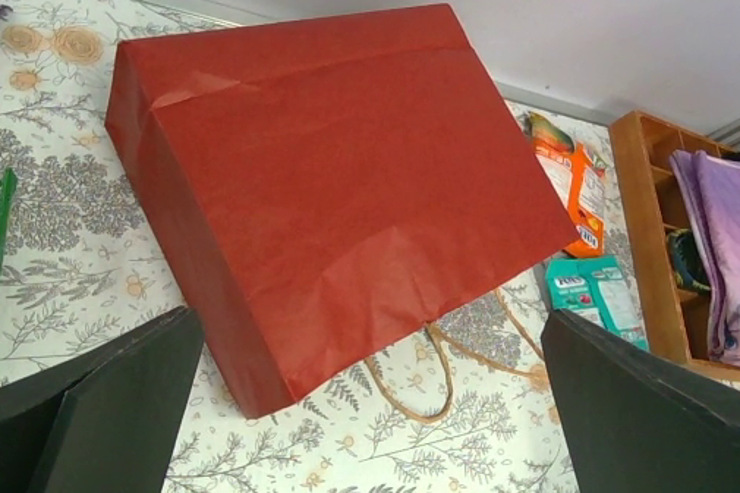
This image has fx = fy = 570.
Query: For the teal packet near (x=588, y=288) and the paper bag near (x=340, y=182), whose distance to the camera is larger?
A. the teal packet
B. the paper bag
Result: A
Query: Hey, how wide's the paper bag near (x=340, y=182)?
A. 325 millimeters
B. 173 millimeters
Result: A
